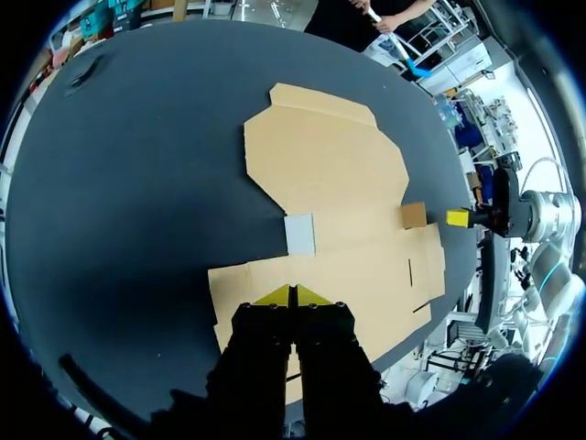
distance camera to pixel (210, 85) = 18.5cm.
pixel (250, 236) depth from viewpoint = 17.6cm.
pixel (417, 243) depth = 27.1cm.
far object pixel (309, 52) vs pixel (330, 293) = Pixel (309, 52).
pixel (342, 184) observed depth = 22.7cm.
